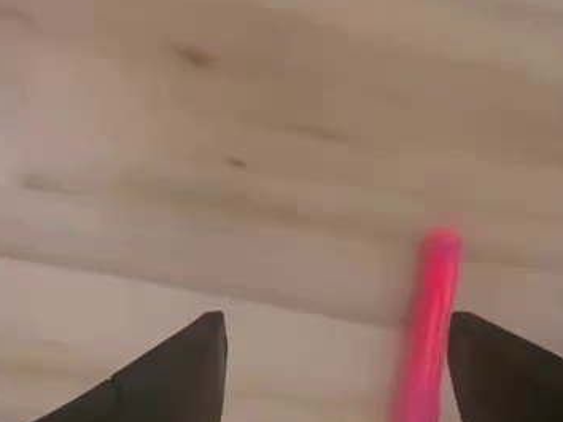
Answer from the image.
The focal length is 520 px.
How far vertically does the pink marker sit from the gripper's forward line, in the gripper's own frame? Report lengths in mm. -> 33 mm down
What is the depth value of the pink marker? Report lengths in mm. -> 162 mm
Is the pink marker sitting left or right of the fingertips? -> Right
